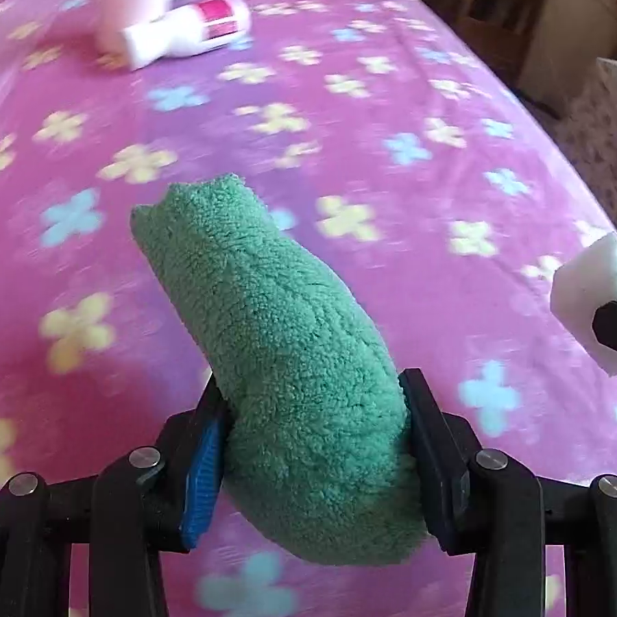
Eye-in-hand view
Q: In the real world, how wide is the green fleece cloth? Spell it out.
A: Four centimetres.
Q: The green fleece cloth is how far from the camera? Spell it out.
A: Eight centimetres.
